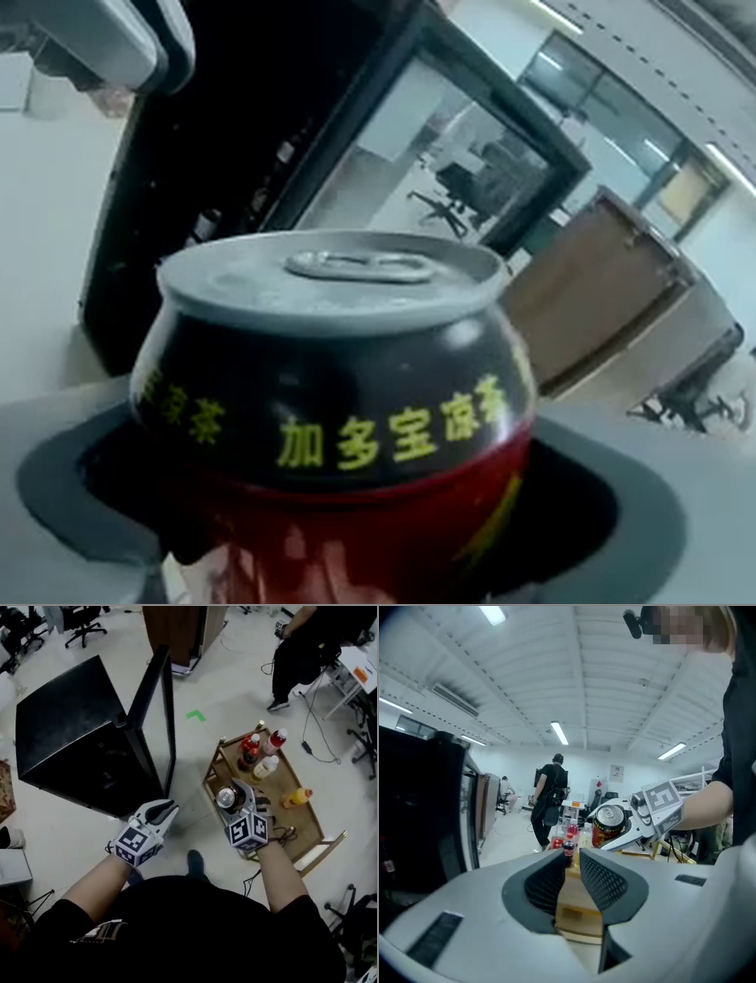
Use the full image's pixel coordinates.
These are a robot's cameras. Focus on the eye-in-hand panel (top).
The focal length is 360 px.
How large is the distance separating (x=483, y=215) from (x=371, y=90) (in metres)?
0.302

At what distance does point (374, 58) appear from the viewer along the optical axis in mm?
268

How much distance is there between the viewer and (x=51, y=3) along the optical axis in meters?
0.083

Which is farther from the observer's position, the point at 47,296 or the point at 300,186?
the point at 47,296

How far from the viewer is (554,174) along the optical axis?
0.491 meters

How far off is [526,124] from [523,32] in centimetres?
548.2

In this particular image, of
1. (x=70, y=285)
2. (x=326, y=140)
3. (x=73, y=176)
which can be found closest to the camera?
(x=326, y=140)

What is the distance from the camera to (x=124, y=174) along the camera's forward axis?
22.27 inches

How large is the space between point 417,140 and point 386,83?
109mm

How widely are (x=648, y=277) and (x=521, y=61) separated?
15.661 ft

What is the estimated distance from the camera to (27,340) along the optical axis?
733 millimetres

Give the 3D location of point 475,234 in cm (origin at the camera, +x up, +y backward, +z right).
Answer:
(10.2, -56.3, 15.6)

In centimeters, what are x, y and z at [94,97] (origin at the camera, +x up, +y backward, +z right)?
(97.4, -134.8, -148.4)

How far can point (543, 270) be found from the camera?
4.797ft

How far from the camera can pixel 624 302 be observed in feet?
4.011

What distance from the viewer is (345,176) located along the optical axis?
380 mm

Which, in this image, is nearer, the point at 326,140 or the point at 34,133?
the point at 326,140
